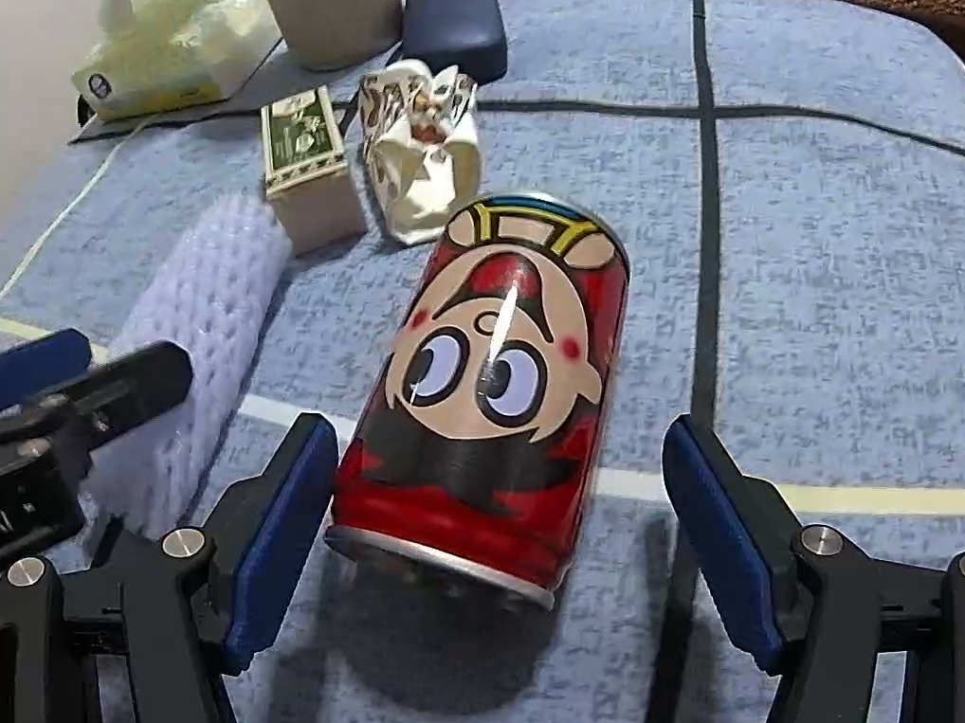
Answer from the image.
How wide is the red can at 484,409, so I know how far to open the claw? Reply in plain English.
The physical width of the red can at 484,409 comes out to 4.4 centimetres.
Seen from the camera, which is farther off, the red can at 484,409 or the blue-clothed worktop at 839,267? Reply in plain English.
Looking at the red can at 484,409 and the blue-clothed worktop at 839,267, the one further back is the blue-clothed worktop.
